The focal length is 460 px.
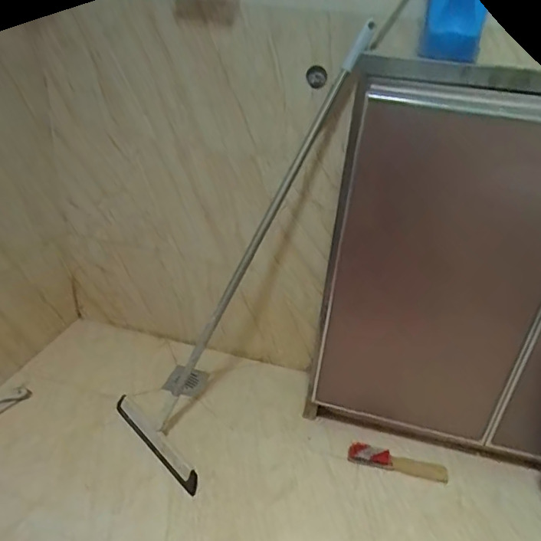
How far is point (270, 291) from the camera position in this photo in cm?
118.5

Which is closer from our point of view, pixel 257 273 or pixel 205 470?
pixel 205 470

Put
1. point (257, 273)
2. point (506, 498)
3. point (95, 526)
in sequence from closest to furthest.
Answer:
point (95, 526), point (506, 498), point (257, 273)

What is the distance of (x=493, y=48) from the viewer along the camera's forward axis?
81.9cm

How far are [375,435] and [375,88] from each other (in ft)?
2.48

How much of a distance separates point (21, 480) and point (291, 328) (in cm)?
68.5

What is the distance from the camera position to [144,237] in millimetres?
1247

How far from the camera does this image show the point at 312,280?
3.823ft

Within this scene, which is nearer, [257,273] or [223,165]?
[223,165]

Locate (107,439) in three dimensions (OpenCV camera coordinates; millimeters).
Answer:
(-357, 371, 1017)

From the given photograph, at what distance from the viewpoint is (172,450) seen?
97.7cm

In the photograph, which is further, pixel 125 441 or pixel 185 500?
pixel 125 441

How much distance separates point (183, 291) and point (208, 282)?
0.09 meters

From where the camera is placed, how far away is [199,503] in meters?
0.90

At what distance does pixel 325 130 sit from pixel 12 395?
3.047ft

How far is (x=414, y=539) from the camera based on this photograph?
34.15 inches

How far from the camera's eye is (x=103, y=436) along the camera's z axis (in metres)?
1.02

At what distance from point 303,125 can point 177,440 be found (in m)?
0.74

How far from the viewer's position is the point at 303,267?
1.15 meters

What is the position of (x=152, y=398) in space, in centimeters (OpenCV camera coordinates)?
(-29.1, 31.8, 114.8)

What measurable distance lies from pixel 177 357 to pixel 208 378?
11.6cm

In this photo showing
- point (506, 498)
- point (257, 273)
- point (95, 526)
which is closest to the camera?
point (95, 526)

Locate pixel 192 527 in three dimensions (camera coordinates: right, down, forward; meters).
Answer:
(-0.143, 0.474, 0.854)
